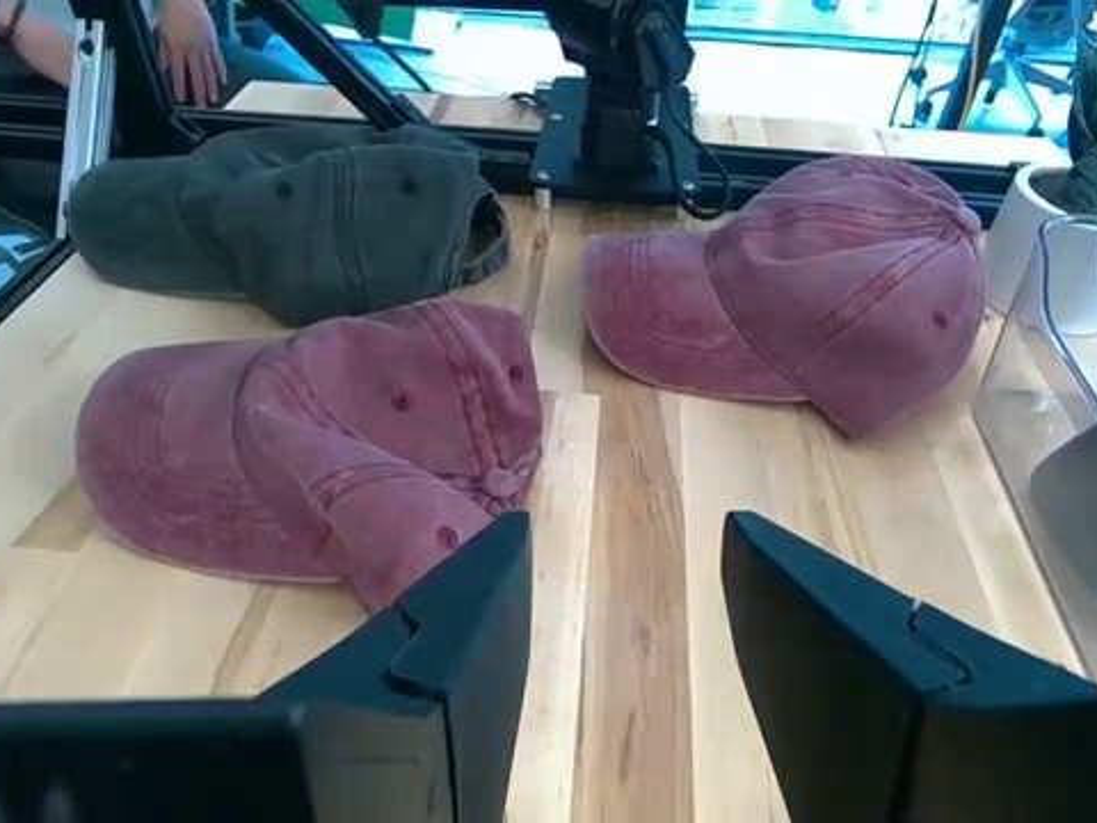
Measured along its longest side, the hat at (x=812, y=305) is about 22.2 centimetres.
